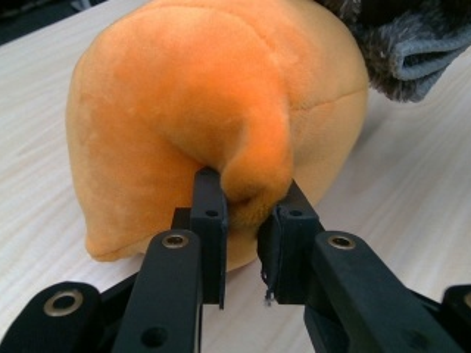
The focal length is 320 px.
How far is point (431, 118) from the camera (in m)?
0.224
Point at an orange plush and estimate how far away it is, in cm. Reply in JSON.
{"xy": [218, 84], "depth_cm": 10.2}
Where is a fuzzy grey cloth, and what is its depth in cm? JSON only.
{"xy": [411, 46], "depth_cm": 11.9}
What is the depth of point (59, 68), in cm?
29.7
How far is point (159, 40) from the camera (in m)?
0.098
